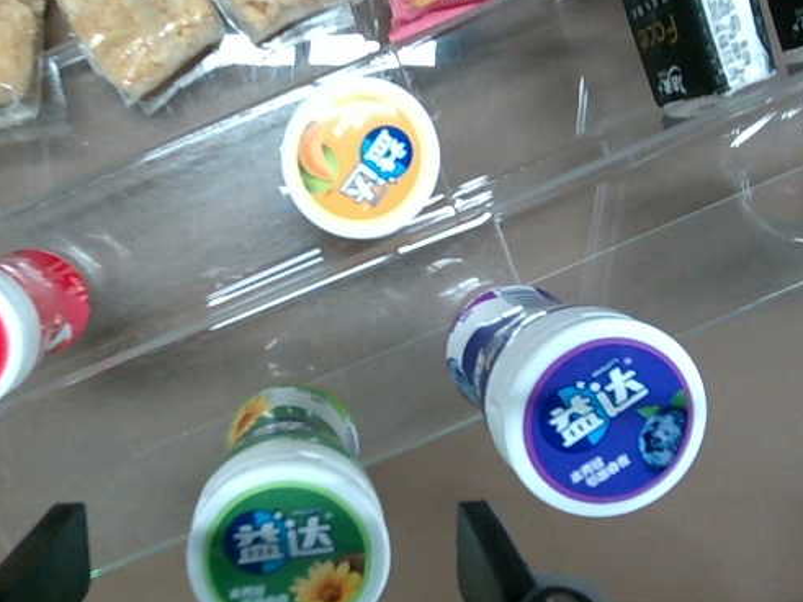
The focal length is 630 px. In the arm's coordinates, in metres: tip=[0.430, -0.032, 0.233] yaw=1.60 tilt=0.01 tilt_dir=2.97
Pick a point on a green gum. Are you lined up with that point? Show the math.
Green gum: pixel (290, 542)
Where the gripper would land: (280, 491)
Gap right in the picture ≈ 0.002 m
Gap up in the picture ≈ -0.014 m
Picture right, in the arm's axes = (cos(yaw), sin(yaw)) = (cos(1.60), sin(1.60)) = (-0.029, 1.000)
Picture up, in the arm's axes = (-sin(yaw), cos(yaw)) = (-1.000, -0.029)
Move = gap right * picture right + gap up * picture up = 0.002 * (-0.029, 1.000) + (-0.014) * (-1.000, -0.029) = (0.014, 0.002) m
Target = tip + move = (0.430, -0.032) + (0.014, 0.002) = (0.444, -0.030) m
Length of the move = sqrt(0.014^2 + 0.002^2) = 0.014 m
Lined up (within 0.02 m)? 0.014 < 0.02, so yes
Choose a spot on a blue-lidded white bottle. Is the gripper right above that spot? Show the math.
Blue-lidded white bottle: pixel (597, 411)
Where the gripper would land: (280, 491)
Gap right in the picture ≈ 0.083 m
Gap up in the picture ≈ 0.020 m
Picture right, in the arm's axes = (cos(yaw), sin(yaw)) = (cos(1.60), sin(1.60)) = (-0.029, 1.000)
Picture up, in the arm's axes = (-sin(yaw), cos(yaw)) = (-1.000, -0.029)
Move = gap right * picture right + gap up * picture up = 0.083 * (-0.029, 1.000) + 0.020 * (-1.000, -0.029) = (-0.022, 0.082) m
Target = tip + move = (0.430, -0.032) + (-0.022, 0.082) = (0.408, 0.050) m
Length of the move = sqrt((-0.022)^2 + 0.082^2) = 0.085 m
Lined up (within 0.02 m)? 0.085 >= 0.02, so no
